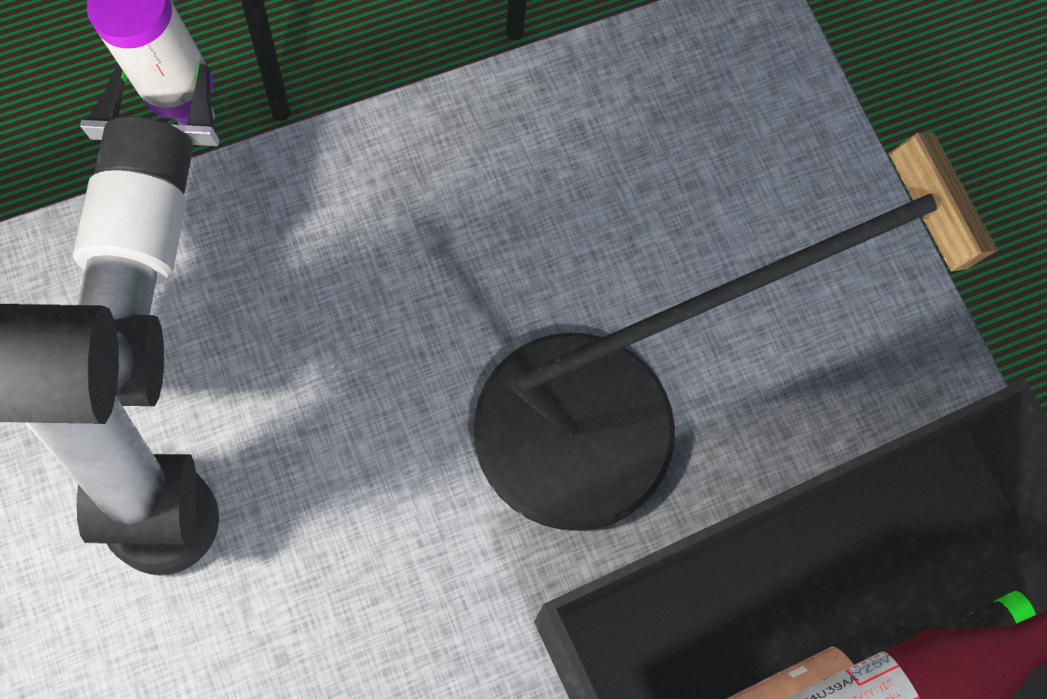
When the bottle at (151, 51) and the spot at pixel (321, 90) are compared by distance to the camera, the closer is the bottle at (151, 51).
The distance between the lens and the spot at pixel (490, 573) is 1075 millimeters.
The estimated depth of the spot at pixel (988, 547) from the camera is 1099 millimeters.
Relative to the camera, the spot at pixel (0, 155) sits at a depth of 1993 millimeters.
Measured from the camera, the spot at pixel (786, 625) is 1072 millimeters away.
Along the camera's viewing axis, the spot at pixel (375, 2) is 2101 millimeters out.
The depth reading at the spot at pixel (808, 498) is 1065 millimeters.
